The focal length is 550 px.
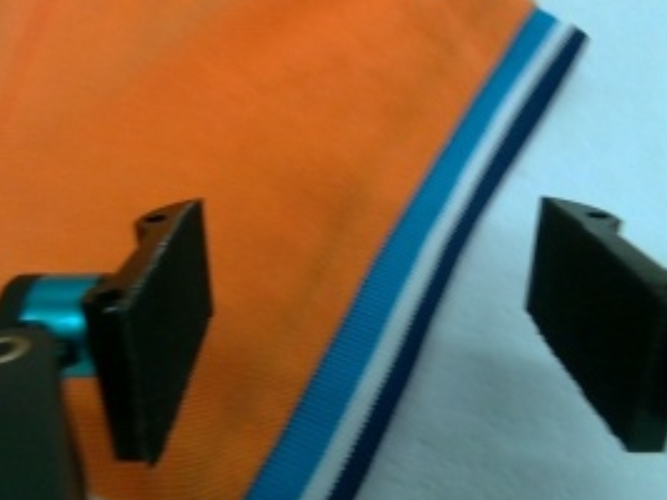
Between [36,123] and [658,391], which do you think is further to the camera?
[36,123]

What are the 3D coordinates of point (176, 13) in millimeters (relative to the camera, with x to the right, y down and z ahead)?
(-43, -64, 149)

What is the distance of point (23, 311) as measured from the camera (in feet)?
0.25

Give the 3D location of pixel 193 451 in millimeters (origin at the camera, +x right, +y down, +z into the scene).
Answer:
(-27, 39, 103)

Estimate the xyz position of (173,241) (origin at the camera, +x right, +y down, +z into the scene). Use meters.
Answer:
(-0.025, -0.001, 0.086)

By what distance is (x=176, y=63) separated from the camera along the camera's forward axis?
5.62 inches

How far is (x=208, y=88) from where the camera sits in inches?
5.50

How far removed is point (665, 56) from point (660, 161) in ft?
0.12

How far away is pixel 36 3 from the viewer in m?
0.15

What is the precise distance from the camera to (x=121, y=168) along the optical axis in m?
0.13

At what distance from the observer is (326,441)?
0.10 meters

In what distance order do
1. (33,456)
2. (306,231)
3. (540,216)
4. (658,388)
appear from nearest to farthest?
1. (33,456)
2. (658,388)
3. (540,216)
4. (306,231)

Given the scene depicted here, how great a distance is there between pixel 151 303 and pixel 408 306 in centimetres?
5.8

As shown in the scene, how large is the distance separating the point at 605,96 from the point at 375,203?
0.07m

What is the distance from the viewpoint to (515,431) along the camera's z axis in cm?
10.6

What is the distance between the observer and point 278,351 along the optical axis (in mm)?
112

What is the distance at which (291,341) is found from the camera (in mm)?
113

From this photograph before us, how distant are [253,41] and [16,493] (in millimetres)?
124

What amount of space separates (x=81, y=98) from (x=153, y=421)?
9.8 cm

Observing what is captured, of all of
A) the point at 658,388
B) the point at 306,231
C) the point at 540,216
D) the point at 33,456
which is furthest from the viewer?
the point at 306,231

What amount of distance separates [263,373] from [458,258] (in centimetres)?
5.0

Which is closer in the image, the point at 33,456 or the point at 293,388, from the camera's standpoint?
the point at 33,456
